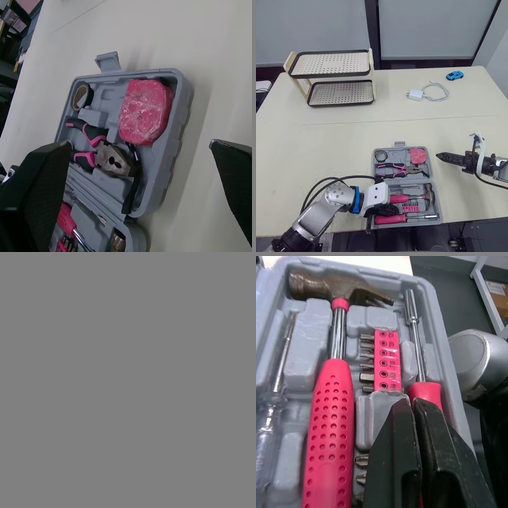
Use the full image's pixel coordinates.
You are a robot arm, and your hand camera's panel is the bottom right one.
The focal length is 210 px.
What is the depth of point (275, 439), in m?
0.10
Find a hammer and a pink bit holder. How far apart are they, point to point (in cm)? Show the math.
Hammer: pixel (332, 416), depth ≈ 9.9 cm
Pink bit holder: pixel (385, 356), depth ≈ 12.5 cm
Offset across the image ≈ 4.0 cm
Depth offset = 12.5 − 9.9 = 2.6 cm
Distance = √(offset across the image² + depth offset²) = √(4.0² + 2.6²) = 4.8 cm
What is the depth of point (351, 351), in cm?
13.0
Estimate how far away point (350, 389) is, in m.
0.11
